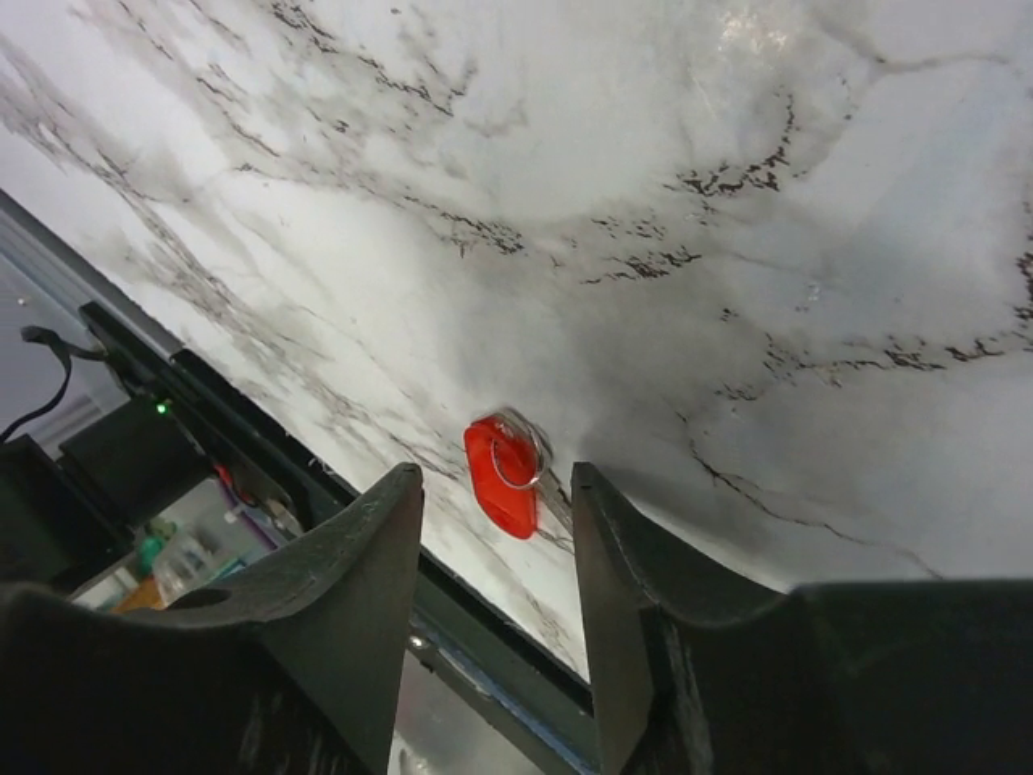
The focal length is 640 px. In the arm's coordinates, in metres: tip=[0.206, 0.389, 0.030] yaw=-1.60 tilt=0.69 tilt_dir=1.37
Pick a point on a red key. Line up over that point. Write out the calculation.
Red key: pixel (502, 480)
Where the gripper would land: (535, 436)
Gap right in the picture ~ -0.007 m
Gap up in the picture ~ -0.018 m
Picture right, in the arm's axes = (cos(yaw), sin(yaw)) = (cos(-1.60), sin(-1.60)) = (-0.029, -1.000)
Picture up, in the arm's axes = (-sin(yaw), cos(yaw)) = (1.000, -0.029)
Move = gap right * picture right + gap up * picture up = -0.007 * (-0.029, -1.000) + (-0.018) * (1.000, -0.029) = (-0.018, 0.008) m
Target = tip + move = (0.206, 0.389) + (-0.018, 0.008) = (0.188, 0.397) m
Distance to move = sqrt((-0.018)**2 + 0.008**2) = 0.01970 m
Lined up before moving (within 0.02 m)? 0.01970 < 0.02, so yes
